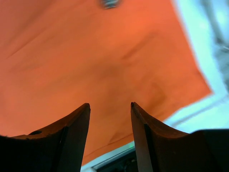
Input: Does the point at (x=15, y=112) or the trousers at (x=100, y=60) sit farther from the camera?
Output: point at (x=15, y=112)
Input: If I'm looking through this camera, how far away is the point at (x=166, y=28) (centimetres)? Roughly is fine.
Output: 19
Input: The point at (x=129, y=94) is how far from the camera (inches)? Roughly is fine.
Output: 9
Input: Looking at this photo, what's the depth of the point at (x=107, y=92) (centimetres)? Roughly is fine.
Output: 23
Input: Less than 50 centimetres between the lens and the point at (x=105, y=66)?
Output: yes
